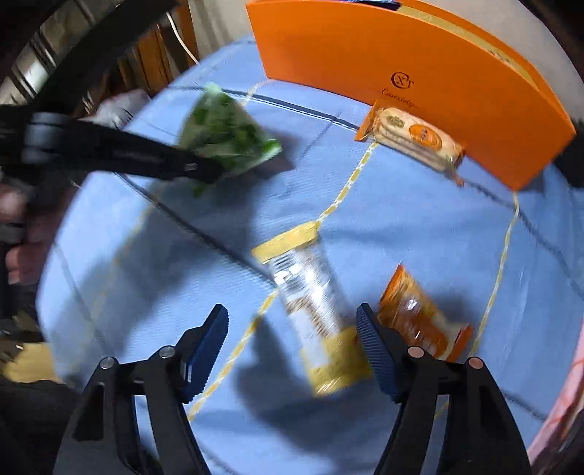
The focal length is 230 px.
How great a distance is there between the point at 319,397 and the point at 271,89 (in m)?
0.298

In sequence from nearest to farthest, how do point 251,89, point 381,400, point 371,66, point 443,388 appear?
point 443,388 < point 381,400 < point 371,66 < point 251,89

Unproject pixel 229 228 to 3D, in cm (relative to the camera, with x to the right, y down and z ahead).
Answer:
(-4.9, -1.6, 17.0)

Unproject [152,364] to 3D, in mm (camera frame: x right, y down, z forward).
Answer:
(-51, 42, 63)

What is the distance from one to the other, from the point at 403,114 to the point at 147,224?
259mm

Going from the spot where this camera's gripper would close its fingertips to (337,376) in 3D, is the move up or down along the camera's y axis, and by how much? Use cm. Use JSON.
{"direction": "down", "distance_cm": 4.6}

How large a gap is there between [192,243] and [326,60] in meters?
0.214

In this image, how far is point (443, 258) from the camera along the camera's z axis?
140 millimetres

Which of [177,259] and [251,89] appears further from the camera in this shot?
[251,89]

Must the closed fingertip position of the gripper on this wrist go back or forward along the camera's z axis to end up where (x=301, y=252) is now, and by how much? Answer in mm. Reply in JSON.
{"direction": "forward", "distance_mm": 26}

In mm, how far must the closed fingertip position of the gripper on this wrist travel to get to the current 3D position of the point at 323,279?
32

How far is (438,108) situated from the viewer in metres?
0.138

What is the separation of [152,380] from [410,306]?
138mm

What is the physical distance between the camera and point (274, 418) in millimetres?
128

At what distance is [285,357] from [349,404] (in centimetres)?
5.7

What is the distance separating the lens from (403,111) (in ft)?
0.524

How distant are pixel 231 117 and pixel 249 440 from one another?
0.820ft

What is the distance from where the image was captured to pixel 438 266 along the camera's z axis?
0.458 ft

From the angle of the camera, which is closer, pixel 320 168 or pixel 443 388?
pixel 443 388

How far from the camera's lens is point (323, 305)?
0.143m

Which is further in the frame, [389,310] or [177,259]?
[177,259]

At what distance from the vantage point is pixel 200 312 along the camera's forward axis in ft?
0.510

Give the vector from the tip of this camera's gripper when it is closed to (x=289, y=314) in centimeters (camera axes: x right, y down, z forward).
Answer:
(-0.3, 0.7, 1.6)

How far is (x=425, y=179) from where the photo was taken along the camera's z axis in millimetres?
158

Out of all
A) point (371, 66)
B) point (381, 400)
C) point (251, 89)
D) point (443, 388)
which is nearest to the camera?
point (443, 388)

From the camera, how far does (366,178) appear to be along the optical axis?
0.543 feet

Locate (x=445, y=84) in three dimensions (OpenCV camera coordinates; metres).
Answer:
(0.123, -0.132, 0.113)
